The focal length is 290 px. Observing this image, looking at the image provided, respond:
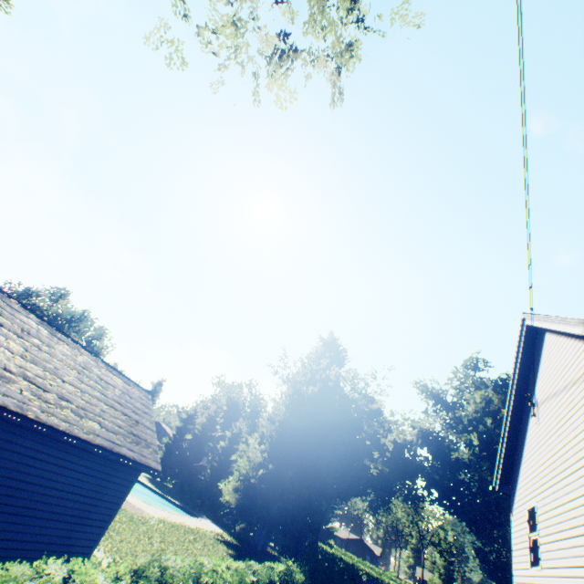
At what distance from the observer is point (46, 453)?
7.72 meters

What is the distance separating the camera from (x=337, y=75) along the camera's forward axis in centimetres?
1184

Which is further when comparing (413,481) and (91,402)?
(413,481)

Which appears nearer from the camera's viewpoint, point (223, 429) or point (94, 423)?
point (94, 423)

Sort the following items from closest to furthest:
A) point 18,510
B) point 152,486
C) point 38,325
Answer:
1. point 18,510
2. point 38,325
3. point 152,486

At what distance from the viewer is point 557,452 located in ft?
24.3

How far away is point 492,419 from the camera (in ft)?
132

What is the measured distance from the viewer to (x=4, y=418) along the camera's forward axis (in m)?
6.57

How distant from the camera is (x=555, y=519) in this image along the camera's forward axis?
714 cm

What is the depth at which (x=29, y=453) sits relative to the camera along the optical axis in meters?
7.39

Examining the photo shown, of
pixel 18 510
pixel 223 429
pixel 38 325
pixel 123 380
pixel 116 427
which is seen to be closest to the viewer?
pixel 18 510

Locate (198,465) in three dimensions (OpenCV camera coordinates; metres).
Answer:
(-14.66, 27.25, 45.78)

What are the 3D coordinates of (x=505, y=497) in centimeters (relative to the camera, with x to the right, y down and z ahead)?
(2526, 2429, 3447)

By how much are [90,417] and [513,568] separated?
14.5 meters

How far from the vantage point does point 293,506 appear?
28.3 metres

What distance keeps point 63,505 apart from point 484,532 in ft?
161

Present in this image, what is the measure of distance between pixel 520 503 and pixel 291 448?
26.1 meters

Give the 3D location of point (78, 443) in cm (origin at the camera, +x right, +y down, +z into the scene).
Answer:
(-584, 417, 801)

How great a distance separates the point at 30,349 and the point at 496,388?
49.8m

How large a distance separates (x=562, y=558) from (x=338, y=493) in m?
53.0

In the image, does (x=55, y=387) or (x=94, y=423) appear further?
(x=94, y=423)

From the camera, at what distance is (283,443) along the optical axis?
3231cm

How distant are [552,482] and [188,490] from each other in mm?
49340
